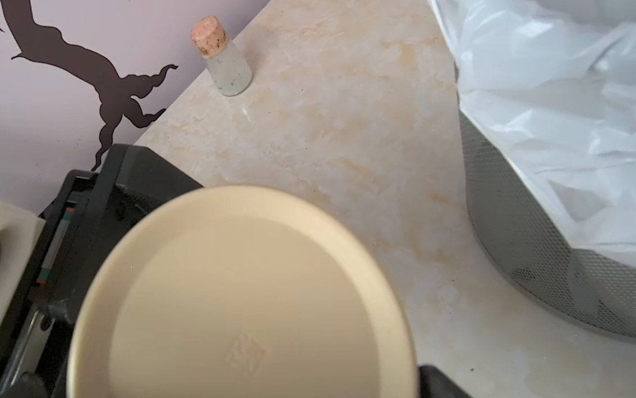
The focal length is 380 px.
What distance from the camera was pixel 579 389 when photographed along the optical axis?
341 millimetres

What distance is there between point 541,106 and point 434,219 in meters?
0.28

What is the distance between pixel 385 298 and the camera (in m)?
0.10

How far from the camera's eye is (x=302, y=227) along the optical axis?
0.10 metres

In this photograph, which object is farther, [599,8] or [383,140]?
[383,140]

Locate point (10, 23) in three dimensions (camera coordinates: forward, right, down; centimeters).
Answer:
(45.7, -45.1, -24.2)

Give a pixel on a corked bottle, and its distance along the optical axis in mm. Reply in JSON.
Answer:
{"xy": [225, 58], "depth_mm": 555}

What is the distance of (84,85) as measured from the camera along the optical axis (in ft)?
1.88

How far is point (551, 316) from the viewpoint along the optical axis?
0.37 metres

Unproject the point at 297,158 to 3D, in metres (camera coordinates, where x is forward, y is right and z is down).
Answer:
(0.511, -0.032, -0.052)

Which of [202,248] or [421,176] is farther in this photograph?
[421,176]

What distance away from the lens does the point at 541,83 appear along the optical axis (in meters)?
0.14

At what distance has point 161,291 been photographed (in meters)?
0.09

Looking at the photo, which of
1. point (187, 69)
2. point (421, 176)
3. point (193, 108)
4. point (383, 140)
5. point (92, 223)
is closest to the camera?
point (92, 223)

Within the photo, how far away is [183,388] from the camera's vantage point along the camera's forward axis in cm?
8.5

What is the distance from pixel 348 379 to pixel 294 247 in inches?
1.17

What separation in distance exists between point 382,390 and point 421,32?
542mm

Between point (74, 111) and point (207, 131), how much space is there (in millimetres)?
249
